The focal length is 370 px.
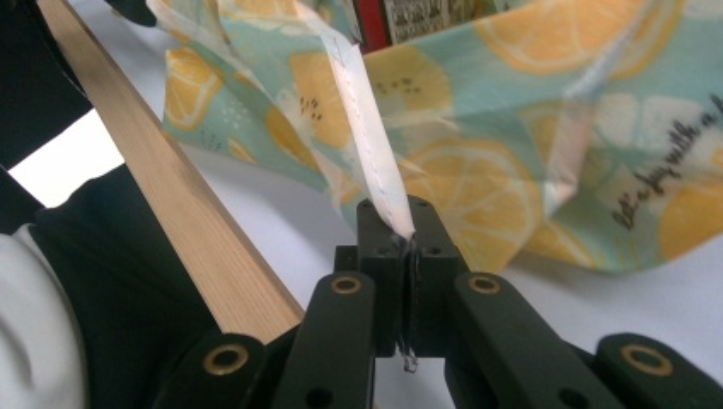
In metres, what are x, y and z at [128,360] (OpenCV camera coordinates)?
(-0.174, 0.117, 0.276)

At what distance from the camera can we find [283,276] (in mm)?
156

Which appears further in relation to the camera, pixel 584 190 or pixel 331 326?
pixel 584 190

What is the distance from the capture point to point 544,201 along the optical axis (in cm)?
12.3

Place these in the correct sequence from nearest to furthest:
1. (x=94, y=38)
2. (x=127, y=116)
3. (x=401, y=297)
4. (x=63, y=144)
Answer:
(x=401, y=297) → (x=127, y=116) → (x=94, y=38) → (x=63, y=144)

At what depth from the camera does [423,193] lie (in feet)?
0.414

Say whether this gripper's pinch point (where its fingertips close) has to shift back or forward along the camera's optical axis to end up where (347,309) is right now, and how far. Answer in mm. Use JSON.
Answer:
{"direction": "back", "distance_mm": 48}

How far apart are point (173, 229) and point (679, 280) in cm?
21.3

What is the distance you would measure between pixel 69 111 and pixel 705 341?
1.482m

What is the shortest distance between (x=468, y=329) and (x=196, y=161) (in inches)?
7.08

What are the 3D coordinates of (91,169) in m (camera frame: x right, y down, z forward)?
(-0.770, -0.099, 1.051)

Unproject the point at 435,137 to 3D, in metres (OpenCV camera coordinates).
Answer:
(0.027, -0.024, 0.134)

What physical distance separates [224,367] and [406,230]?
51mm

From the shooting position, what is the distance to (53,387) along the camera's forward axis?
9.52 inches

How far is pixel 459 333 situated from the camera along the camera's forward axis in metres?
0.071

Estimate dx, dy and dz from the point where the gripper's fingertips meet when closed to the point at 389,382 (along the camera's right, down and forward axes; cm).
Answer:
(0.1, 5.4, 1.2)

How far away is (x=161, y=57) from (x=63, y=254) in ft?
0.646

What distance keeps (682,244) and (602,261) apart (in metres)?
0.022

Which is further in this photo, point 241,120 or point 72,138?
point 72,138

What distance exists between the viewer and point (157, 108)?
0.225 meters

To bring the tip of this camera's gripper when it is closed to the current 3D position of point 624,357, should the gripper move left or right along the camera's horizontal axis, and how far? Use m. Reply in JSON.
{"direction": "right", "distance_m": 0.031}

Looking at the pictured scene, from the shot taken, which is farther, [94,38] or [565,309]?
[94,38]

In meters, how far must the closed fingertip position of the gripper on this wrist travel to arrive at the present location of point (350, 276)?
0.040

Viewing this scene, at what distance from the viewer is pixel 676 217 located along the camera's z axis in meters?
0.111

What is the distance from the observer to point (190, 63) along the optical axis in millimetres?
176

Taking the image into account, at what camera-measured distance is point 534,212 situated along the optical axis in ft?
0.407

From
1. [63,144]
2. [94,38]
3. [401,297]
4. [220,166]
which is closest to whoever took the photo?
[401,297]
